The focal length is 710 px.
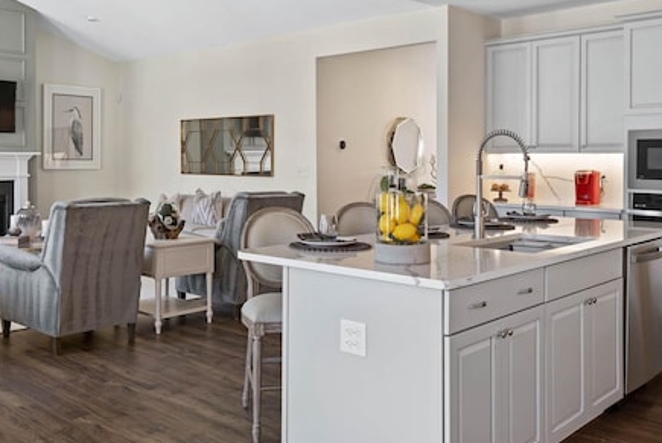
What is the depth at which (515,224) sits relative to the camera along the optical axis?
4.24m

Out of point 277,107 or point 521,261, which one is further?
point 277,107

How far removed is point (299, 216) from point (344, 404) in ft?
3.93

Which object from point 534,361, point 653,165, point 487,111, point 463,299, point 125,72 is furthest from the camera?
point 125,72

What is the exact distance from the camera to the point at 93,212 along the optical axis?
4595 millimetres

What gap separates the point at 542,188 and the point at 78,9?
597 centimetres

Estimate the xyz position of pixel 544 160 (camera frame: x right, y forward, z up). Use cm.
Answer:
(204, 693, 59)

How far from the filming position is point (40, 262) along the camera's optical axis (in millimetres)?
4635

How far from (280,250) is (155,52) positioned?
733 cm

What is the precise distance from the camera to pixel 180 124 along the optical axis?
9.50 meters

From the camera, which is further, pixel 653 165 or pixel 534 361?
pixel 653 165

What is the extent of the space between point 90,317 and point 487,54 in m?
4.47

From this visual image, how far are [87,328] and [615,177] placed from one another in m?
4.69

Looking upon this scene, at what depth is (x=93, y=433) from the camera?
3330 millimetres

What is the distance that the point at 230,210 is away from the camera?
570cm

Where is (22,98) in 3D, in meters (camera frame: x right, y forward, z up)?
(-4.06, 8.99, 1.62)

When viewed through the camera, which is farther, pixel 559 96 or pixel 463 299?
pixel 559 96

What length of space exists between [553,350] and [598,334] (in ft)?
1.64

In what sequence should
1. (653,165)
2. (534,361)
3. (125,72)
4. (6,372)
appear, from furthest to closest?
(125,72), (653,165), (6,372), (534,361)

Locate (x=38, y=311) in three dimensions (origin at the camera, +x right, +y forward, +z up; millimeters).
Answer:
(-1968, 4690, -606)

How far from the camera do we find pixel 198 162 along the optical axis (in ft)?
30.4

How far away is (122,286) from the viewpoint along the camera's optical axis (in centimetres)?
494

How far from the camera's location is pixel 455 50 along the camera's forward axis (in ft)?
21.7
